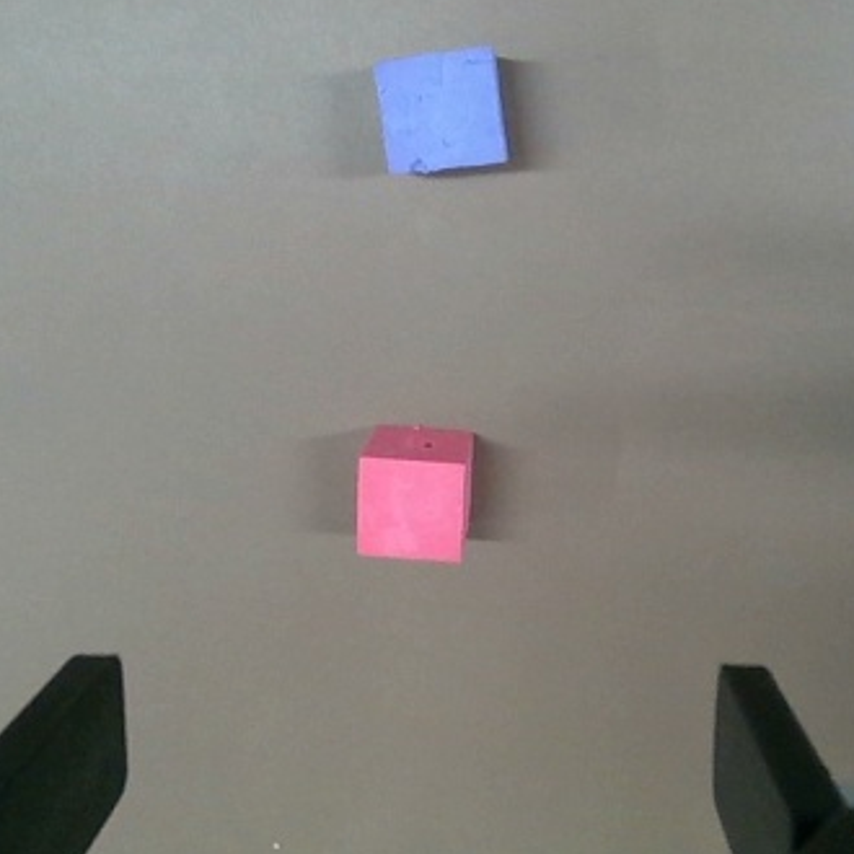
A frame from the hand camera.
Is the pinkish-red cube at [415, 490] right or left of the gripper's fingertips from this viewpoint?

left

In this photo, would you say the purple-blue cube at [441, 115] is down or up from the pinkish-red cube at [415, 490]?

up

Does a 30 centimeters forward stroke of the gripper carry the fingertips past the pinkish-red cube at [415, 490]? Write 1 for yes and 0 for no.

0

